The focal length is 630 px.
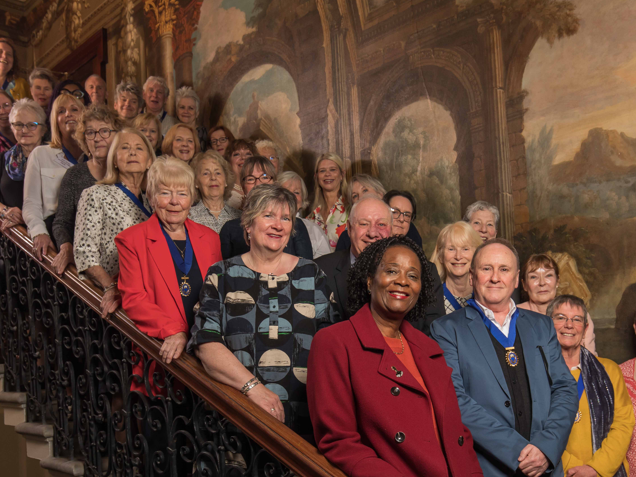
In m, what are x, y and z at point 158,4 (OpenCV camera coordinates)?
(-2.06, -3.03, 8.39)

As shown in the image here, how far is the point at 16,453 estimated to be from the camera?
27.2 ft

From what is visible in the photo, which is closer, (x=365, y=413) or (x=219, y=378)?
(x=365, y=413)

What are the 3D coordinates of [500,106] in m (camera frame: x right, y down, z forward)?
(1.32, -0.95, 4.56)

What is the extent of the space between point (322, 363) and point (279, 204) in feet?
2.66

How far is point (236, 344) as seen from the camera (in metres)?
2.41

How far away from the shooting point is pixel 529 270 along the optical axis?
3.63 meters

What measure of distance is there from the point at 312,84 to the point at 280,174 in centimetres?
225

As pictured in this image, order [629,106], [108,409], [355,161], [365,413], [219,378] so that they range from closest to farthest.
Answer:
1. [365,413]
2. [219,378]
3. [108,409]
4. [629,106]
5. [355,161]

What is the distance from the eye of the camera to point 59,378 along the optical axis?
354cm

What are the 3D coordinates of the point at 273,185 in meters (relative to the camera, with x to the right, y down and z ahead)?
(-0.19, -0.23, 2.71)

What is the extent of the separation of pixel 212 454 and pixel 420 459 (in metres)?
0.92

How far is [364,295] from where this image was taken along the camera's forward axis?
7.76 feet

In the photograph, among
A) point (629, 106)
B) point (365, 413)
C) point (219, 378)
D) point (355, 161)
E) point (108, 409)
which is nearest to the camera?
point (365, 413)

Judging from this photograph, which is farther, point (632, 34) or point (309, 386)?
point (632, 34)

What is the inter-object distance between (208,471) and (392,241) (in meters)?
1.17

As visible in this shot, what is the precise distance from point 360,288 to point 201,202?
5.35 feet

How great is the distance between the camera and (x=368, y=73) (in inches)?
224

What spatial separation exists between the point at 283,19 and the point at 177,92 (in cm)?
133

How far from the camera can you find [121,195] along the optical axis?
3.37 meters

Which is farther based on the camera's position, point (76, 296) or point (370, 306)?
point (76, 296)

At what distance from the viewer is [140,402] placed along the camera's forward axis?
2922mm

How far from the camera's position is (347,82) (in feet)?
19.3
